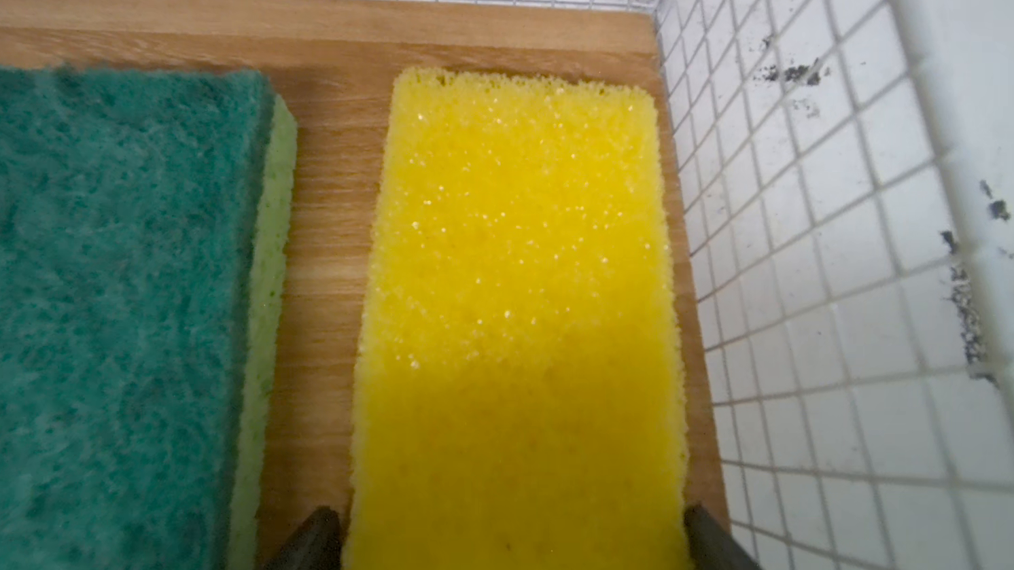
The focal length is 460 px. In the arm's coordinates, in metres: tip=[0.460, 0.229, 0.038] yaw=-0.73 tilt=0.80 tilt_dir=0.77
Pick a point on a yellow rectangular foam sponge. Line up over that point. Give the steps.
Yellow rectangular foam sponge: pixel (516, 537)
Where the gripper would land: (507, 530)
Offset right in the image ≈ 0.001 m
Offset up in the image ≈ 0.001 m
Image right, in the arm's axes = (cos(yaw), sin(yaw)) = (cos(-0.73), sin(-0.73)) = (0.745, -0.667)
Image up, in the arm's axes = (-sin(yaw), cos(yaw)) = (0.667, 0.745)
Move = offset right · image right + offset up · image up = 0.001 · (0.745, -0.667) + 0.001 · (0.667, 0.745) = (0.001, 0.000) m
New position = tip + move = (0.460, 0.229) + (0.001, 0.000) = (0.461, 0.229) m
Distance to move = √(0.001² + 0.000²) = 0.001 m
Lined up before moving (within 0.02 m)? 0.001 < 0.02, so yes
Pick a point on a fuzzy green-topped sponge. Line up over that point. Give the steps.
Fuzzy green-topped sponge: pixel (68, 355)
Where the gripper would land: (507, 530)
Offset right in the image ≈ -0.085 m
Offset up in the image ≈ 0.031 m
Image right, in the arm's axes = (cos(yaw), sin(yaw)) = (cos(-0.73), sin(-0.73)) = (0.745, -0.667)
Image up, in the arm's axes = (-sin(yaw), cos(yaw)) = (0.667, 0.745)
Move = offset right · image right + offset up · image up = -0.085 · (0.745, -0.667) + 0.031 · (0.667, 0.745) = (-0.043, 0.080) m
New position = tip + move = (0.460, 0.229) + (-0.043, 0.080) = (0.417, 0.309) m
Distance to move = √((-0.043)² + 0.080²) = 0.091 m
Lined up before moving (within 0.02 m)? 0.091 ≥ 0.02, so no
